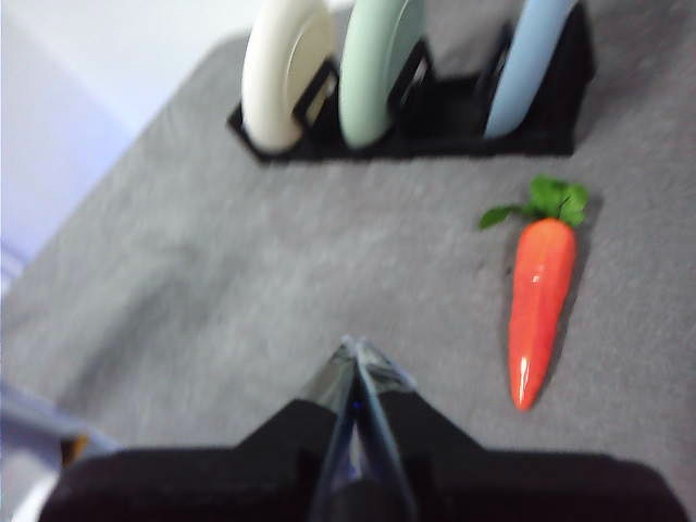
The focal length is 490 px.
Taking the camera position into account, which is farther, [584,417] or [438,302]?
[438,302]

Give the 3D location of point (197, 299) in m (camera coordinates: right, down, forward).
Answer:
(-0.178, 0.045, 0.549)

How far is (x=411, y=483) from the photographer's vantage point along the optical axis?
0.228ft

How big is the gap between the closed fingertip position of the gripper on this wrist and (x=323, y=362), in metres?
0.297

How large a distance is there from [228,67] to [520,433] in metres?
0.827

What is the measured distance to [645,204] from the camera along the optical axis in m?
0.376

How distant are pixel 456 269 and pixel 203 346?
10.50 inches

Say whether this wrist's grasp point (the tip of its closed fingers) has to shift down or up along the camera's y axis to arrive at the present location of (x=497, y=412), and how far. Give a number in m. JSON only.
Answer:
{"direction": "down", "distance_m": 0.079}

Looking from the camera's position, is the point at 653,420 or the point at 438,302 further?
the point at 438,302

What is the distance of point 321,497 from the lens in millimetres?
78

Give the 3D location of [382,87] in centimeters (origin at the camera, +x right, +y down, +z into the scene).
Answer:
(2.4, -16.1, 45.8)

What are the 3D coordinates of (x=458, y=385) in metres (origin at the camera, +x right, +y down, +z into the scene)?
(0.074, 0.092, 0.359)

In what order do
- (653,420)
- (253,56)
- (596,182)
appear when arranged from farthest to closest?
(253,56) > (596,182) > (653,420)

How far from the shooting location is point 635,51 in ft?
1.551

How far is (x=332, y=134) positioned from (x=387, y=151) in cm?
9.4

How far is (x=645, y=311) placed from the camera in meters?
0.332

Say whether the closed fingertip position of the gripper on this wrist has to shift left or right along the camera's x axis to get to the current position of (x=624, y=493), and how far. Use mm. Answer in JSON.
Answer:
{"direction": "right", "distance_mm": 29}

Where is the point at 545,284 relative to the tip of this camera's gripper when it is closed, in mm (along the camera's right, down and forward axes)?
(132, -9, 210)

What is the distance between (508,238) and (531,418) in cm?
15.2

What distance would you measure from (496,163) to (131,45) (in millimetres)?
894

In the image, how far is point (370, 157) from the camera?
55.1cm

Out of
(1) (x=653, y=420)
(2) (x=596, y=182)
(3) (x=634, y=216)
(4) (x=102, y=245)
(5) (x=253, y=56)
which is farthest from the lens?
(4) (x=102, y=245)

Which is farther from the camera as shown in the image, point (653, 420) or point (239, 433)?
point (239, 433)

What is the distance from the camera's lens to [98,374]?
548 millimetres

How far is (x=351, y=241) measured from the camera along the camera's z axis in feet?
1.619

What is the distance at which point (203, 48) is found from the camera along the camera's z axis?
3.290 feet

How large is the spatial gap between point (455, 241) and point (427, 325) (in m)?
0.085
